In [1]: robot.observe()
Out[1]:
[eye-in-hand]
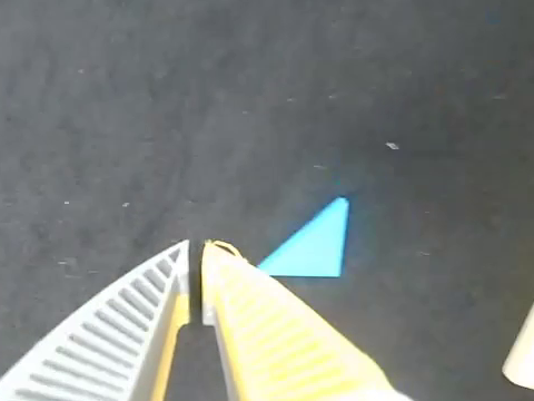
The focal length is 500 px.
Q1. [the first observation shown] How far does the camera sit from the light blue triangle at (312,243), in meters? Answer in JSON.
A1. {"value_m": 0.210}

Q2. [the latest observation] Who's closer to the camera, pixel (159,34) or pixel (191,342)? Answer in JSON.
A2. {"value": "pixel (159,34)"}

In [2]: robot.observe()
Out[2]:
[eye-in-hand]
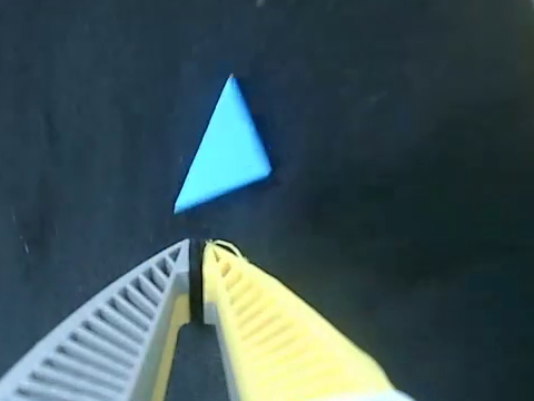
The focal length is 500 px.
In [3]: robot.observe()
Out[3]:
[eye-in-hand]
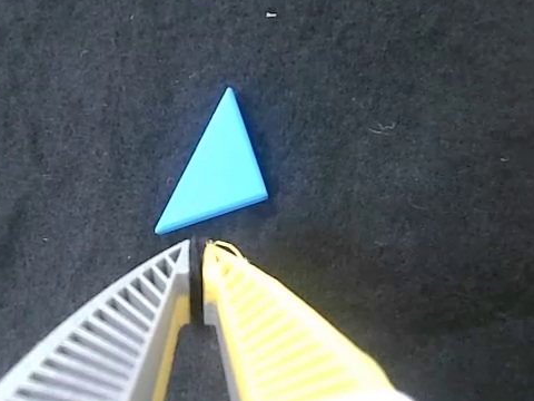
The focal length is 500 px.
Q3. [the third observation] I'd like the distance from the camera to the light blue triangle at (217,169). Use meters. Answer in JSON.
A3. {"value_m": 0.139}

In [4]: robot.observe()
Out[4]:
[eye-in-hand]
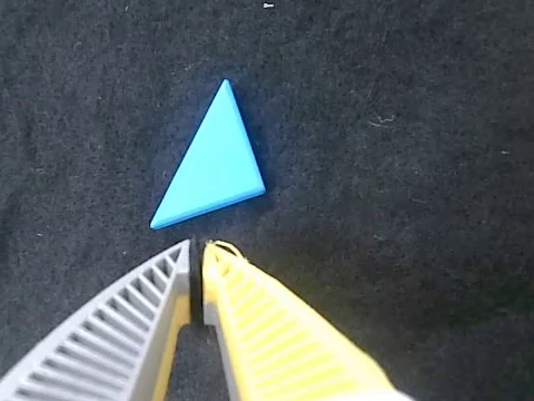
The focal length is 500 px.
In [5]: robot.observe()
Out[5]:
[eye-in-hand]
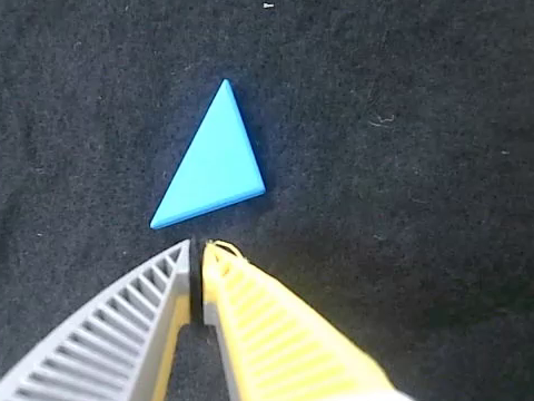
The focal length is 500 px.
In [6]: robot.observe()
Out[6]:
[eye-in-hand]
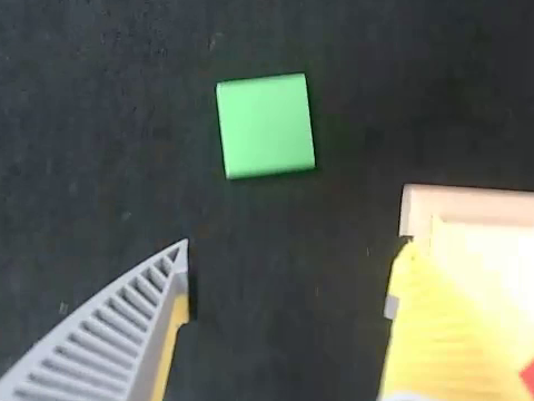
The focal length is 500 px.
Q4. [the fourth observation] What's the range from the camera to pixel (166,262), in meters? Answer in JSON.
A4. {"value_m": 0.120}

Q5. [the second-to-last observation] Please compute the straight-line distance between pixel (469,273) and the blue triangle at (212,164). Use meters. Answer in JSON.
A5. {"value_m": 0.073}

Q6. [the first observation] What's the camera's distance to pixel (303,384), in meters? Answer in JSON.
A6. {"value_m": 0.085}

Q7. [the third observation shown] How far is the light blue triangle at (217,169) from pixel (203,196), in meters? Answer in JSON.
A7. {"value_m": 0.008}

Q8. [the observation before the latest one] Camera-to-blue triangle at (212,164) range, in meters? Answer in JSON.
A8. {"value_m": 0.139}

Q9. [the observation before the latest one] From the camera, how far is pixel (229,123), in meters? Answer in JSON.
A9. {"value_m": 0.141}

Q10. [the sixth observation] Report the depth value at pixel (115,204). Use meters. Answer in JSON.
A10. {"value_m": 0.195}

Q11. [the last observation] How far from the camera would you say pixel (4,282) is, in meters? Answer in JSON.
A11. {"value_m": 0.190}

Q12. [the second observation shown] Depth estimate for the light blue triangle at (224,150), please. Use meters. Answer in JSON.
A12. {"value_m": 0.159}

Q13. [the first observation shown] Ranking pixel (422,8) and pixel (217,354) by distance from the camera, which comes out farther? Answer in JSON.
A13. {"value": "pixel (217,354)"}

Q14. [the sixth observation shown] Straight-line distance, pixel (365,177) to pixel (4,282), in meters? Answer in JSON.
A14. {"value_m": 0.147}

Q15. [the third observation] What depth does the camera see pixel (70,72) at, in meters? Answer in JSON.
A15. {"value_m": 0.158}

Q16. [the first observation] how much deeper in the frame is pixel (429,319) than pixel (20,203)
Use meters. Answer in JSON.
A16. {"value_m": 0.032}

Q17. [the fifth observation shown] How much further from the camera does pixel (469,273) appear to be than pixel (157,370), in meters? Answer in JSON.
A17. {"value_m": 0.040}

